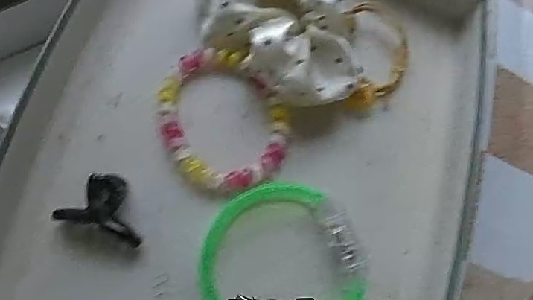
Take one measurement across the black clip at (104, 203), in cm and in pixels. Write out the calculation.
Real size: about 2.6 cm
Endpoints: (96, 228), (115, 174)
Apparent size = sqrt((115 - 96)^2 + (228 - 174)^2) = 57 px
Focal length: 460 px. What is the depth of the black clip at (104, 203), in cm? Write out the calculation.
Depth = focal length * real size / apparent size = 460 * 2.6 / 57 = 21.0 cm
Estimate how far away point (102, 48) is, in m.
0.226
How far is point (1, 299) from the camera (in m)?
0.193
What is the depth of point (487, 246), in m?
0.238
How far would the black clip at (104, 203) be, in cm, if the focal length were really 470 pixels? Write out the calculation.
Depth = focal length * real size / apparent size = 470 * 2.6 / 57 = 21.4 cm
